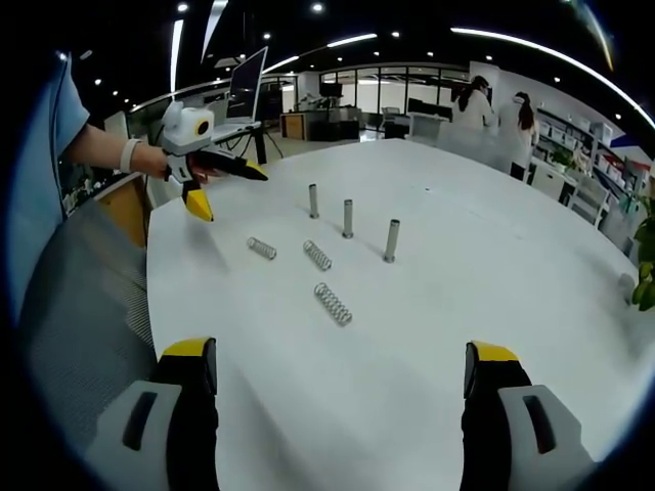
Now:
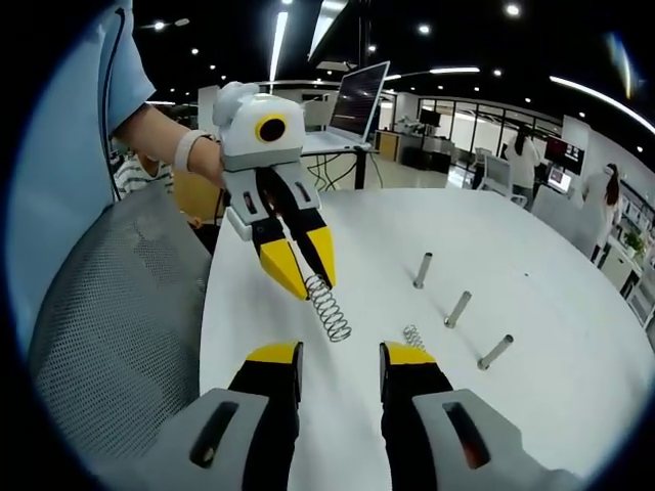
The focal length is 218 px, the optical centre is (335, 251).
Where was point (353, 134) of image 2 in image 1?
[245, 118]
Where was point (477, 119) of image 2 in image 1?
[380, 81]
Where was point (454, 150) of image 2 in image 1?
[362, 115]
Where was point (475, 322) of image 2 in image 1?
[374, 229]
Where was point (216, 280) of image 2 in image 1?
[153, 264]
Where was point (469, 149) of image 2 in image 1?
[376, 111]
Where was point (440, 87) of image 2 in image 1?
[339, 59]
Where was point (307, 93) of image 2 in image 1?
[208, 95]
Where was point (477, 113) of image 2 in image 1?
[380, 75]
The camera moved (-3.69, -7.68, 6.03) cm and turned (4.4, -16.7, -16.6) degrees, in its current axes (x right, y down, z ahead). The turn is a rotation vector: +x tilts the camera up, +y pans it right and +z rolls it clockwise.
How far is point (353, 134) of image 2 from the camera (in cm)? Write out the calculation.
Same point in image 1: (245, 118)
Lens distortion: too large to triangulate
Depth ≈ 54.0 cm
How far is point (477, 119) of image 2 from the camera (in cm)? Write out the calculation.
Same point in image 1: (380, 81)
Lens distortion: too large to triangulate
Depth ≈ 415.9 cm
